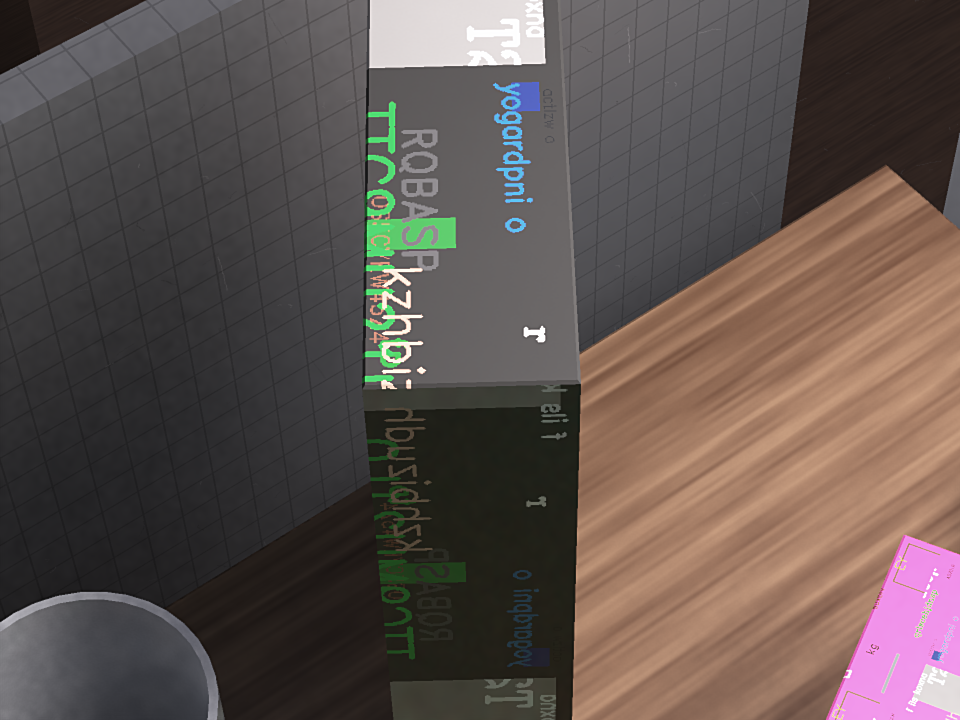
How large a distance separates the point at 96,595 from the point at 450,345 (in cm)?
24.4

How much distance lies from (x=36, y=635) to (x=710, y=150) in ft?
1.376

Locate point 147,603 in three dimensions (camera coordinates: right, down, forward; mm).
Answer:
(-110, 81, 803)

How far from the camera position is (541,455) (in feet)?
2.053

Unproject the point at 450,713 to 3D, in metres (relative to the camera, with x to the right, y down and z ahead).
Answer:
(-0.009, 0.107, 0.734)

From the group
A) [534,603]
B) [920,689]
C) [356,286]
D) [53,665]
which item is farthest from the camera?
[356,286]

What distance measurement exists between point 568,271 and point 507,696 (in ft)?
0.533

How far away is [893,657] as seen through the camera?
30.00 inches

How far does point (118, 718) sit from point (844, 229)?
375 mm

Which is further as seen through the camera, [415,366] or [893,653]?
[893,653]

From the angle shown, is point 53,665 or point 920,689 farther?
point 53,665

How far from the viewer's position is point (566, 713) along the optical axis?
736mm

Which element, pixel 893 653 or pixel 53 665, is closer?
pixel 893 653

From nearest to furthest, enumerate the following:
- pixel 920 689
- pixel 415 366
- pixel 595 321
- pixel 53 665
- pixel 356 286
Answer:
pixel 415 366 < pixel 920 689 < pixel 53 665 < pixel 356 286 < pixel 595 321

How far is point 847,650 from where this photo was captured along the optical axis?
2.972ft

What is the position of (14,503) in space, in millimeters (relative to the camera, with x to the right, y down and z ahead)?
(-180, 56, 938)

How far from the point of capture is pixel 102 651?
2.726ft

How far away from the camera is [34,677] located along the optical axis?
2.720 ft

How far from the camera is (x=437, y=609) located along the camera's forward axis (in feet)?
2.250

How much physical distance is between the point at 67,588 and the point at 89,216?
0.686 feet

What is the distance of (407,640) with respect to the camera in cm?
69.9

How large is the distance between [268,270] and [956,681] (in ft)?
1.067

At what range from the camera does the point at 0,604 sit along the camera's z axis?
0.978 metres
